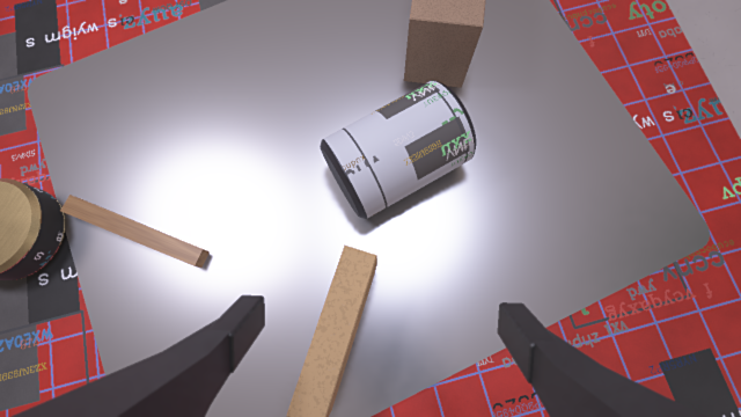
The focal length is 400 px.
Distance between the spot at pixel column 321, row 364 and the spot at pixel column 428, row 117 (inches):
7.6
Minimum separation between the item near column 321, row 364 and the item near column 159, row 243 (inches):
4.7
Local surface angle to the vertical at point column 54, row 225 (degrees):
0
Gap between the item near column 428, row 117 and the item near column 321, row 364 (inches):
1.1
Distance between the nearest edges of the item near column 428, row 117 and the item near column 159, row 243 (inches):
5.0
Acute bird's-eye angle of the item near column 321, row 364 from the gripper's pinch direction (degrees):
74
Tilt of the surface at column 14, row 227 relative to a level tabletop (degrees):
0
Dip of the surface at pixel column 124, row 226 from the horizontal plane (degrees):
1
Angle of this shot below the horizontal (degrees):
76
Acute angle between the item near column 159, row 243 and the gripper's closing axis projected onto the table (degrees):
20
